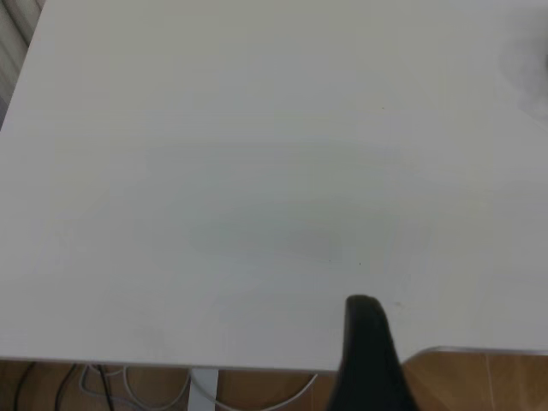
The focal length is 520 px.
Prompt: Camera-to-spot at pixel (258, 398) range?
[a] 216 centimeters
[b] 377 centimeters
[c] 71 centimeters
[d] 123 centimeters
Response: d

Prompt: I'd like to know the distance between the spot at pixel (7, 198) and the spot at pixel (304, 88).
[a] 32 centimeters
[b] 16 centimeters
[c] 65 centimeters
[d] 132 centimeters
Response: a

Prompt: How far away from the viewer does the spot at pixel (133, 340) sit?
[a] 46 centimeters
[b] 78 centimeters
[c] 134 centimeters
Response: a

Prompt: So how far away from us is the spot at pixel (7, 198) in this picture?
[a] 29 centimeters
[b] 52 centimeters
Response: b

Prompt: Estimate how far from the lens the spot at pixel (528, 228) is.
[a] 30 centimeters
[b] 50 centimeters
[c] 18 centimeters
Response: b

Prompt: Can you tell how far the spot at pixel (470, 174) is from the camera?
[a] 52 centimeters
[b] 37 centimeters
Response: a

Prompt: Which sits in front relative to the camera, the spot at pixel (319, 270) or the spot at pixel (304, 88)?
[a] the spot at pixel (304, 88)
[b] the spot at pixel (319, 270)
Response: b

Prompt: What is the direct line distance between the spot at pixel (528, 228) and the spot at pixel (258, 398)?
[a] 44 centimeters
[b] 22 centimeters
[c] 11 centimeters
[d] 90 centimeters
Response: d

